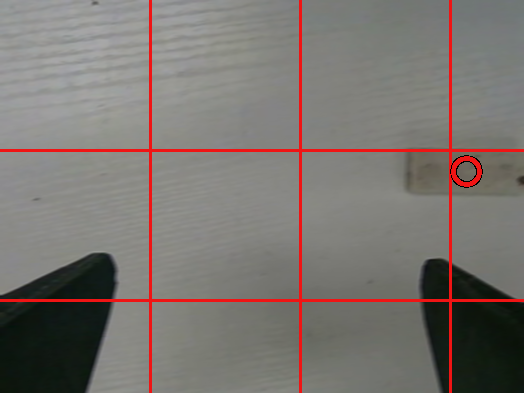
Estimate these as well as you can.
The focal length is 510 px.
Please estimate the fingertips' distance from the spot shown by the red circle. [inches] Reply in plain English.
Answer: Around 4.9 inches to the spot shown by the red circle.
